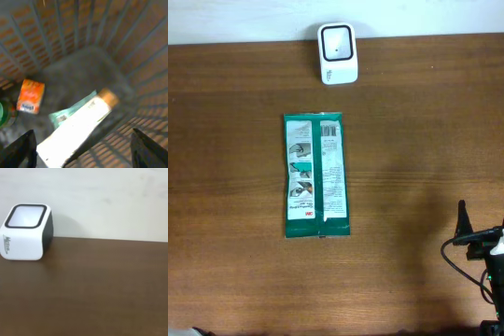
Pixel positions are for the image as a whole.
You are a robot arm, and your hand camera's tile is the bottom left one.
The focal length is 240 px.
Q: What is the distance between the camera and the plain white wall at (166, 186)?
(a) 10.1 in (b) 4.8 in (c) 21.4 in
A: (c) 21.4 in
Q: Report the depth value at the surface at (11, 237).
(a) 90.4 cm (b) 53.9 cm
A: (b) 53.9 cm
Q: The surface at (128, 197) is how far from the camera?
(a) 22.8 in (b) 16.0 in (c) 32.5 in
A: (a) 22.8 in
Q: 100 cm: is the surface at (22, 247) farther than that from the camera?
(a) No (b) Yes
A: (a) No
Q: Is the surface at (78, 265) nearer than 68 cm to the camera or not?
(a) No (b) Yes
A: (b) Yes
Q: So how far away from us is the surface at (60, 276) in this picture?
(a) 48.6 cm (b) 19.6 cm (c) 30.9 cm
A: (a) 48.6 cm
